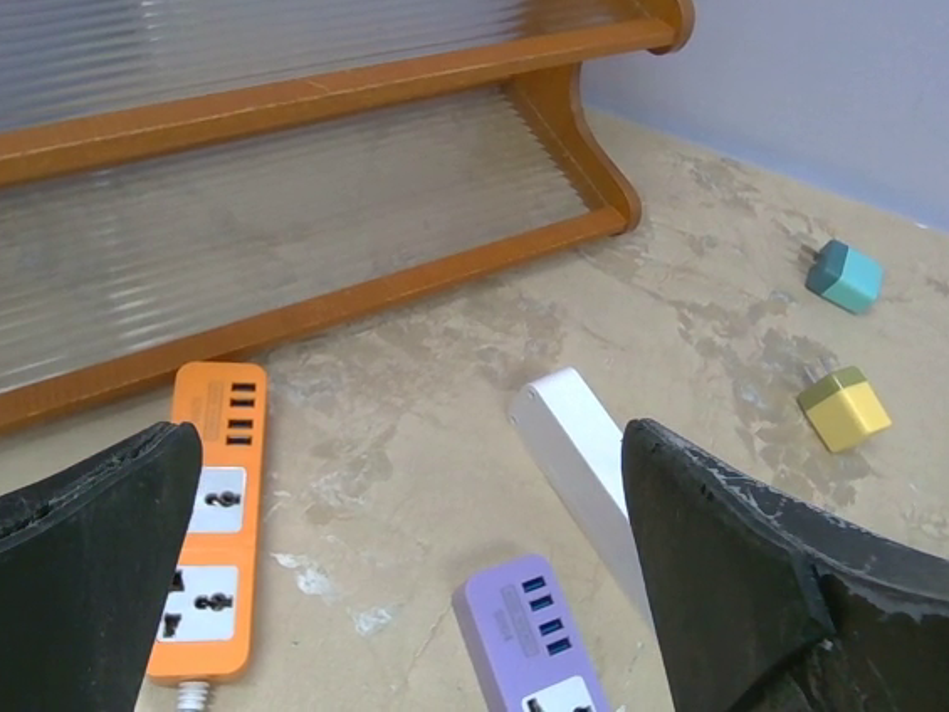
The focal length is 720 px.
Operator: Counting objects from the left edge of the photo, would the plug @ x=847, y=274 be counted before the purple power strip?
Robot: no
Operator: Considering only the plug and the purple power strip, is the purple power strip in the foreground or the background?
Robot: the foreground
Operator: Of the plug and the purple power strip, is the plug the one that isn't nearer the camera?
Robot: yes
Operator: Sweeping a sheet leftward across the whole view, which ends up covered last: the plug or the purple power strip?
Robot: the purple power strip
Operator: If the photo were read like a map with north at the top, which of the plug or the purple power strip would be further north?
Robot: the plug
